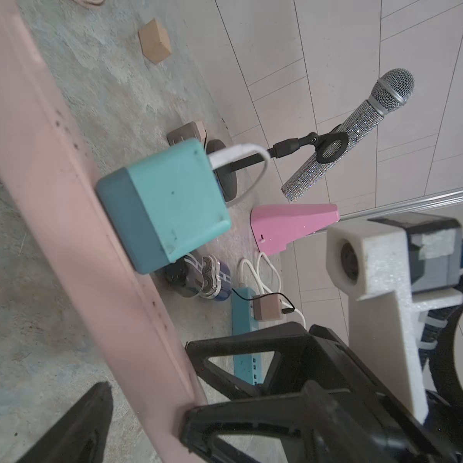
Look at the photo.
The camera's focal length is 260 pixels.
left/right + up/down from the gripper axis to the teal adapter
Report lengths in cm. Format: JSON Positive means right and down.
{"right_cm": -1.5, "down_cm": -5.5}

How far would the fingers have to move in a straight line to touch the teal strip (cm)? Format: JSON
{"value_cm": 33.8}

What's the distance to the teal adapter from the camera position (cm)? Format: JSON
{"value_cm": 9.6}

